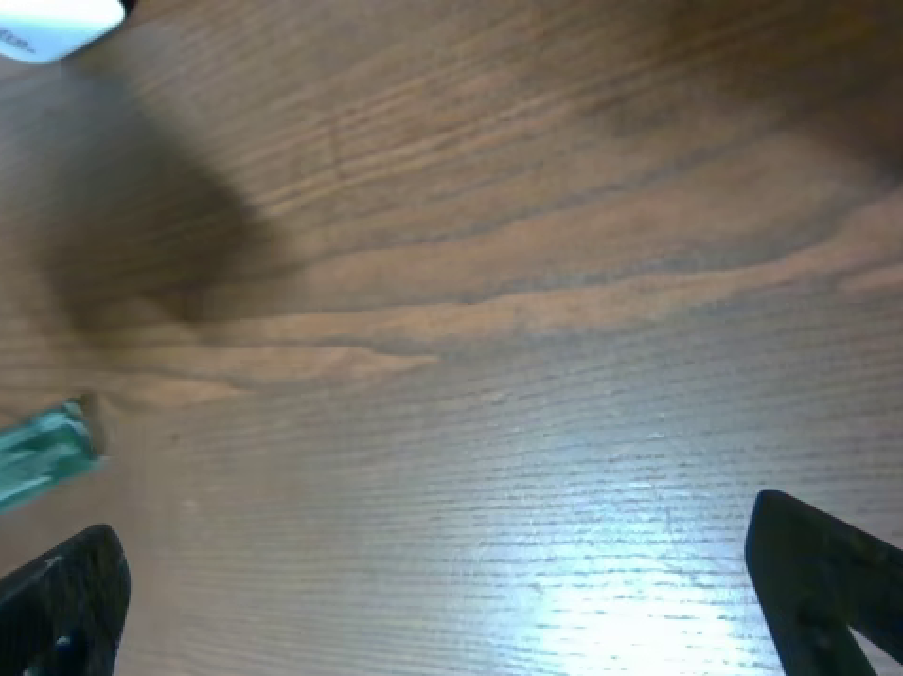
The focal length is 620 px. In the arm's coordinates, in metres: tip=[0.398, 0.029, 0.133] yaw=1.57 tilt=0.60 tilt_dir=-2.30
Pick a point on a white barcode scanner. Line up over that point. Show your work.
White barcode scanner: at (33, 29)
Going straight down, the gripper lands at: (600, 420)
Error right in the picture: about -0.279 m
Error up in the picture: about 0.184 m
Picture right, in the arm's axes = (cos(yaw), sin(yaw)) = (cos(1.57), sin(1.57)) = (0.001, 1.000)
Picture up, in the arm's axes = (-sin(yaw), cos(yaw)) = (-1.000, 0.001)
Move = error right * picture right + error up * picture up = -0.279 * (0.001, 1.000) + 0.184 * (-1.000, 0.001) = (-0.184, -0.279) m
Target = tip + move = (0.398, 0.029) + (-0.184, -0.279) = (0.214, -0.250) m
Distance to move = sqrt((-0.184)^2 + (-0.279)^2) = 0.334 m
Lined up before the move (within 0.02 m)? 0.334 >= 0.02, so no
